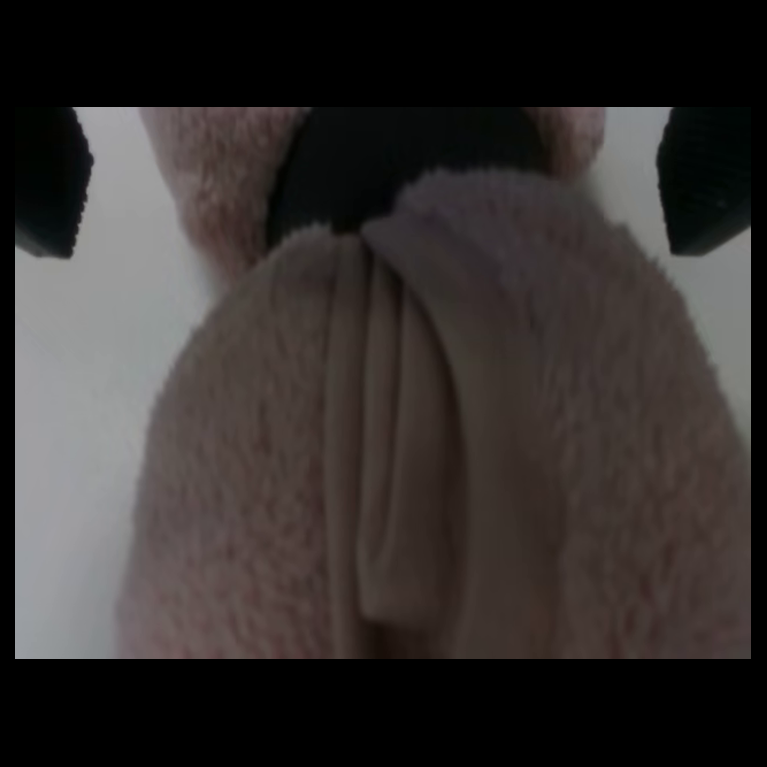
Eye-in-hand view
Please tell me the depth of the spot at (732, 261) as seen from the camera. The distance from the camera to the spot at (732, 261) is 16.5 cm.
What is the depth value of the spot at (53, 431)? The spot at (53, 431) is at a depth of 16.6 cm.
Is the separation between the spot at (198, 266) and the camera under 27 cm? yes
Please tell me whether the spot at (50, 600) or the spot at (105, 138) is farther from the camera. As for the spot at (50, 600) and the spot at (105, 138), the farther away is the spot at (105, 138).
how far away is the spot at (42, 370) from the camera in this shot Measured from the camera, the spot at (42, 370) is 17.2 cm away.
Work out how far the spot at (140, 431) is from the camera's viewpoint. In this image, the depth of the spot at (140, 431) is roughly 16.3 cm.
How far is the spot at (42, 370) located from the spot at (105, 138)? The segment joining the spot at (42, 370) and the spot at (105, 138) has a length of 7.1 cm.
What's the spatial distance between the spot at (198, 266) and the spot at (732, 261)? Measured point to point, the spot at (198, 266) and the spot at (732, 261) are 12.9 cm apart.
